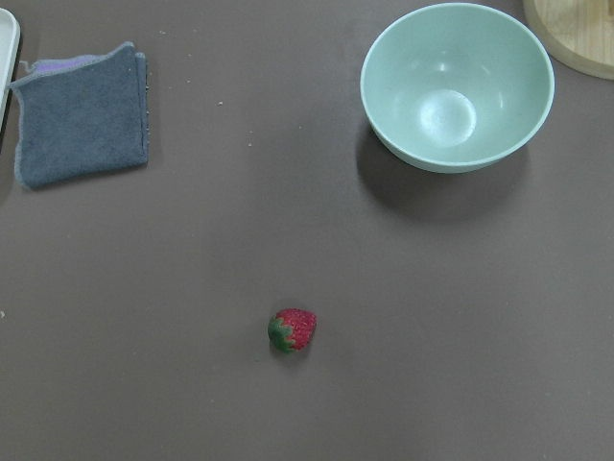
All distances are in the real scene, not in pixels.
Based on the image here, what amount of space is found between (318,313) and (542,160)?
0.697 feet

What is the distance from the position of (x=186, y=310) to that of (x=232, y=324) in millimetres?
40

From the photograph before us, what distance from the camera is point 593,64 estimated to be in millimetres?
356

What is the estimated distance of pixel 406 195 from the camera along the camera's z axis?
0.357 metres

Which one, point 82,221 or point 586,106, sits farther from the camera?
point 82,221

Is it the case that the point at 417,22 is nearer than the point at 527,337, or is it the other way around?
the point at 527,337

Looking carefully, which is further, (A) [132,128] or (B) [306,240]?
(A) [132,128]

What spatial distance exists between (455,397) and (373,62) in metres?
0.250

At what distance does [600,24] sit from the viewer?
0.362 metres

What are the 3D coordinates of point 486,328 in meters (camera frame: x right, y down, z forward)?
(0.129, 0.072, 0.321)

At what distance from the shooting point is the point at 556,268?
32.5 cm

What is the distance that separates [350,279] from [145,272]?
0.171 meters

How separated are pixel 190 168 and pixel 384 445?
0.270 metres

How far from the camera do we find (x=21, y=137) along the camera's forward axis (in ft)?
1.354

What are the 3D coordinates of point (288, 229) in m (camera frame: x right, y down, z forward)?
(-0.016, 0.000, 0.363)

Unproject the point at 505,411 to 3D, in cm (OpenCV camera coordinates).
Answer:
(13.6, 12.6, 30.5)

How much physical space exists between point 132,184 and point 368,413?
0.274m

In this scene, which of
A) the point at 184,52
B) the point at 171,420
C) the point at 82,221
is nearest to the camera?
the point at 171,420

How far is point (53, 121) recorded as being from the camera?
414 mm

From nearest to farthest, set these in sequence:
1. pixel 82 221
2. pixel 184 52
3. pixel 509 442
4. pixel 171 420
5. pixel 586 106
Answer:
pixel 509 442 → pixel 171 420 → pixel 586 106 → pixel 82 221 → pixel 184 52

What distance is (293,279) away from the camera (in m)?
0.351

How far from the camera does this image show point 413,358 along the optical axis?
322 millimetres

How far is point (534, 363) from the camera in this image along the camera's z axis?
31.0 cm
